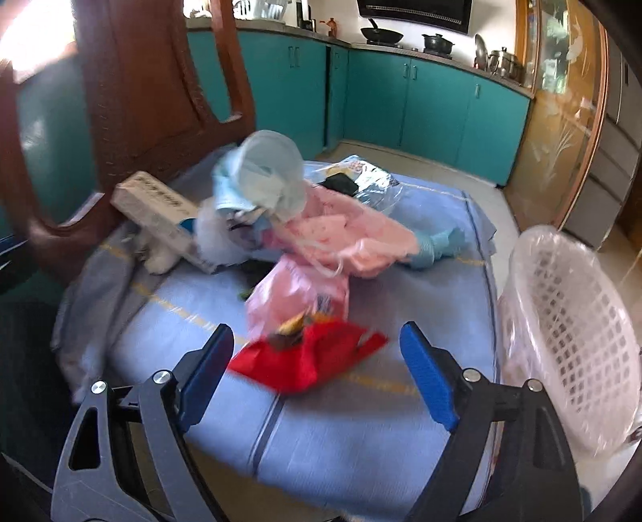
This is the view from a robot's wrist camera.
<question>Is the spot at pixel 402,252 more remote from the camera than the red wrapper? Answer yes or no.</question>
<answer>yes</answer>
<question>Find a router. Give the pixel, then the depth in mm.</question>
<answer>I can't spot any router.</answer>
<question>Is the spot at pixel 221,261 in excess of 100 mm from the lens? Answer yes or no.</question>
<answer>yes</answer>
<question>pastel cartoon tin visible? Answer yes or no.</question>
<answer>no</answer>
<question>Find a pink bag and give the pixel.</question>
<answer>297,297</answer>
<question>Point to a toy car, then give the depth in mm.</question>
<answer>I'd need a view that shows the toy car, and this one doesn't.</answer>
